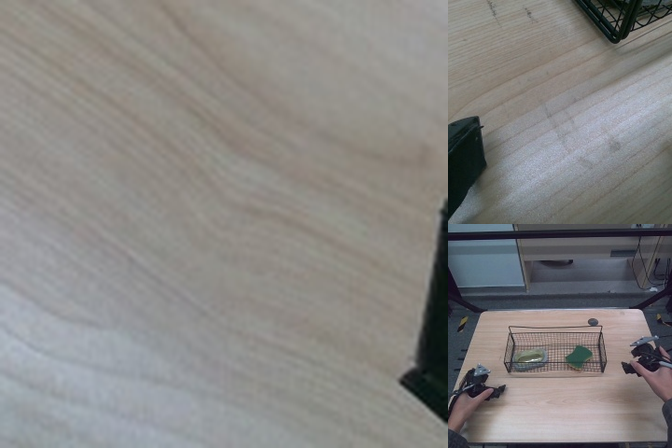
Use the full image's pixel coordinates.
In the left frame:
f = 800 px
> quick q: point [214, 45] farther from cam than point [112, 394]? Write 1 for yes and 0 for no.
1
> For this photo, is point [332, 93] or point [1, 365] closer to the camera?
Looks like point [1, 365].
> How far off is point [236, 163] from whoever took this picture? No need to be exact.
Approximately 23 cm.
> How far from the camera would you say point [193, 108] is? No need to be exact.
Somewhere near 23 cm.
> What's the straight distance from point [193, 108] over to point [112, 394]? No need to be exact.
Somewhere around 8 cm.
> Estimate the distance that separates point [394, 163] and point [332, 93]. No need to be exact.
Best guess: 3 cm.
> Can you tell if point [394, 163] is more than 12 cm away from the camera? Write 1 for yes and 0 for no.
1
